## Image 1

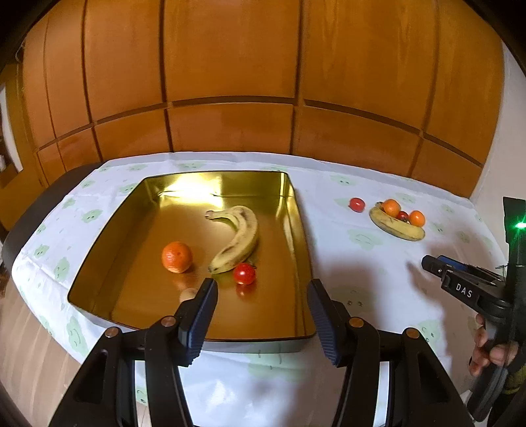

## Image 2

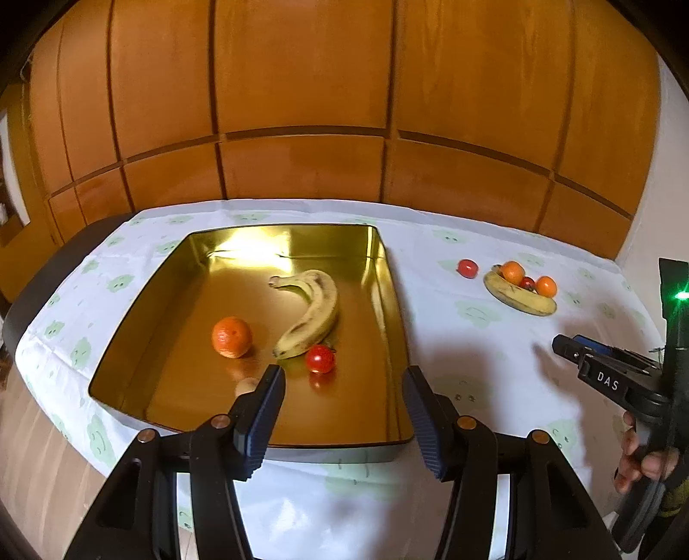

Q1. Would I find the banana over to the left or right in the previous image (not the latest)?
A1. Right

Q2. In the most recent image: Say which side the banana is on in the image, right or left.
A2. Right

